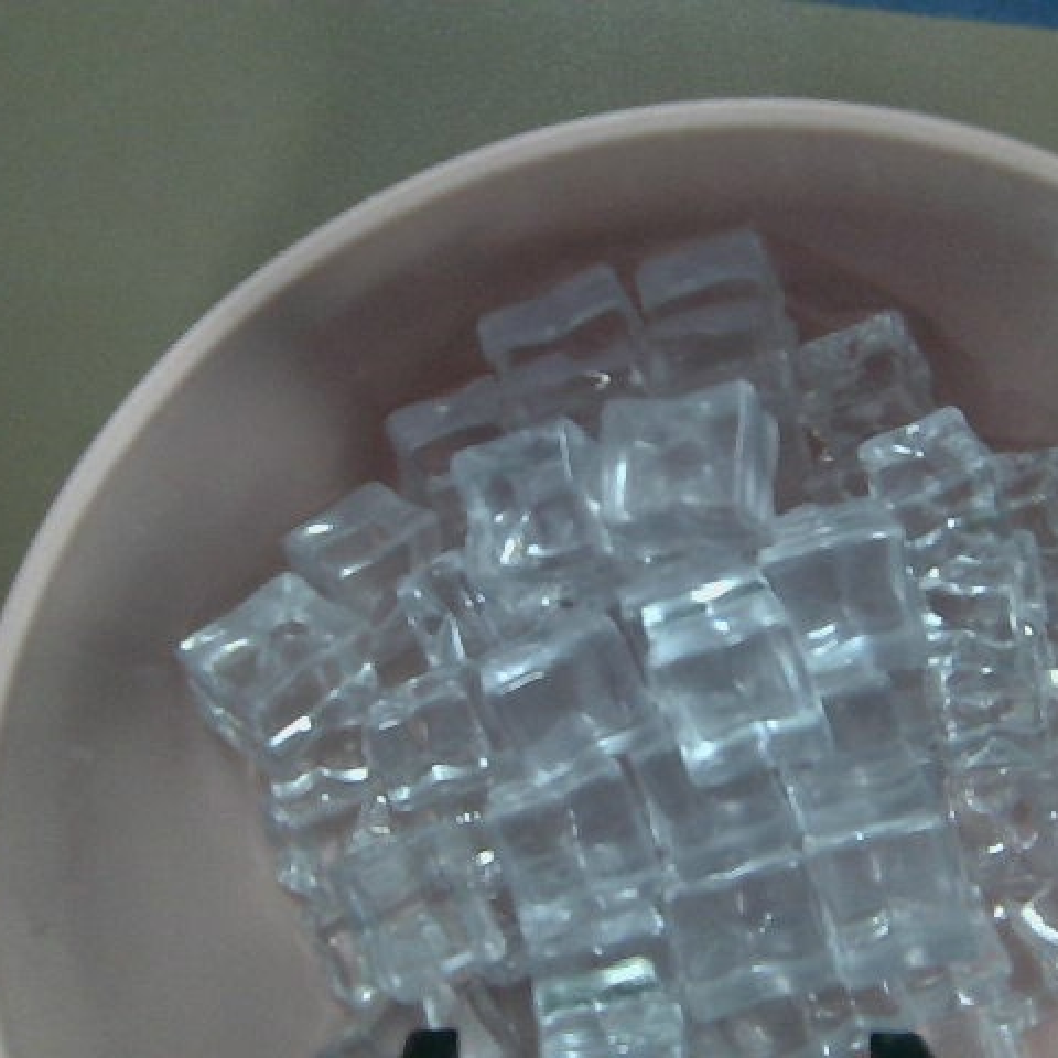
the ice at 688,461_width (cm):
2.8
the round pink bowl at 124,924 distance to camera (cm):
15.5
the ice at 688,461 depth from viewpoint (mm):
159
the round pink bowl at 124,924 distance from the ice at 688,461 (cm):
11.2
